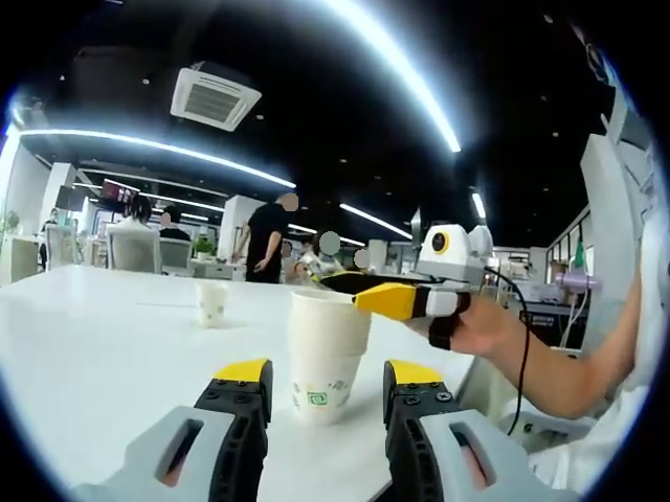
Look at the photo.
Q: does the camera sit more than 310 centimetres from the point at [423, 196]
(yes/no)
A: yes
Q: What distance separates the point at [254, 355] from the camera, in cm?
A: approx. 30.9 centimetres
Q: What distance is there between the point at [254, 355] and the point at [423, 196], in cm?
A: approx. 437.4 centimetres
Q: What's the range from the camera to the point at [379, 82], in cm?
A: approx. 157.9 centimetres
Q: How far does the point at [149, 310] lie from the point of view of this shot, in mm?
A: approx. 370 millimetres
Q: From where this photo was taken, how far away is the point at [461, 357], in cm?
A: approx. 37.7 centimetres
